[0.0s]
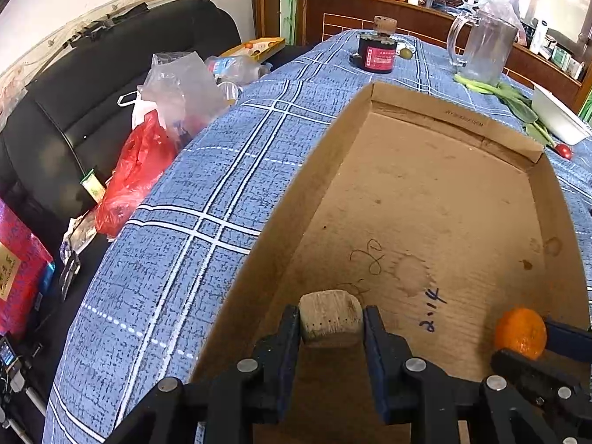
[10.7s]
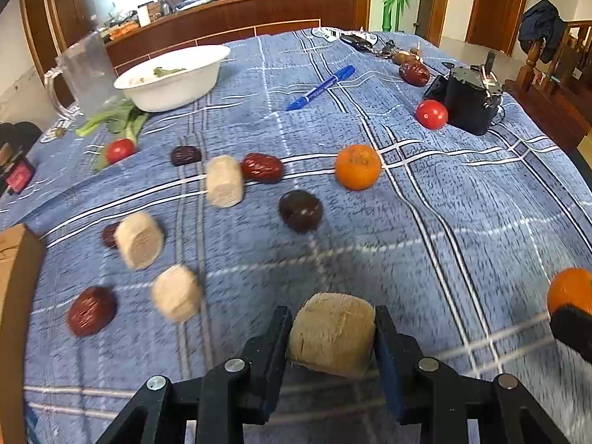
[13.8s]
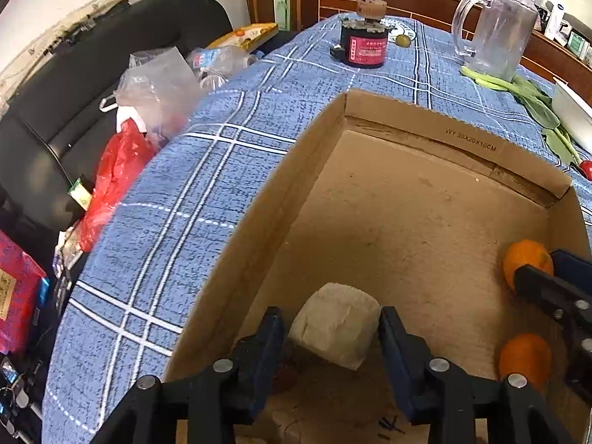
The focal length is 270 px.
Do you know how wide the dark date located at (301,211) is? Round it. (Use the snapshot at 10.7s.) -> 1 inch, roughly.
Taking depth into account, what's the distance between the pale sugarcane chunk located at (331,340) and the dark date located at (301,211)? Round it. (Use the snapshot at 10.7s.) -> 3 inches
